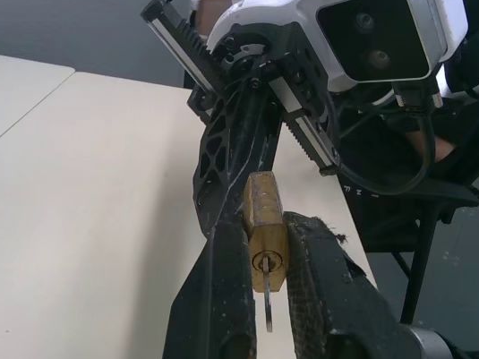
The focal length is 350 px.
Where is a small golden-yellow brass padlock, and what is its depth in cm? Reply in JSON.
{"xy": [265, 231], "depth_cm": 8.9}
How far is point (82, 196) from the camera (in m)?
0.319
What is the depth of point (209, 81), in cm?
14.9
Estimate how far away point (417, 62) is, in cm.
13.3
